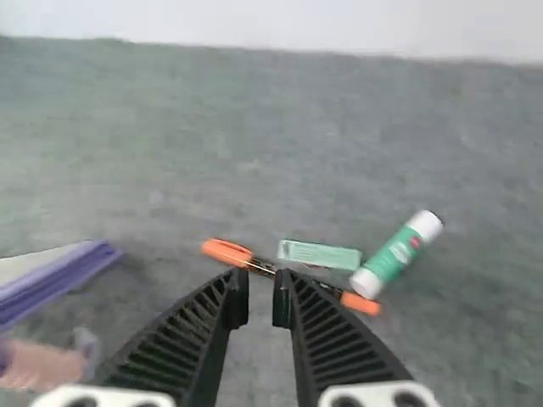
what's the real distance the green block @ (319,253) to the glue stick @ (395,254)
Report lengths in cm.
5.6 centimeters.
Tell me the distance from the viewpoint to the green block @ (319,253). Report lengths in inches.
11.6 inches.
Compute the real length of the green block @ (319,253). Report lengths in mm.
67 millimeters.
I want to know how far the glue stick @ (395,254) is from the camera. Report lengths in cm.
28.3 centimeters.
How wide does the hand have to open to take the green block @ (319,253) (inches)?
0.7 inches.
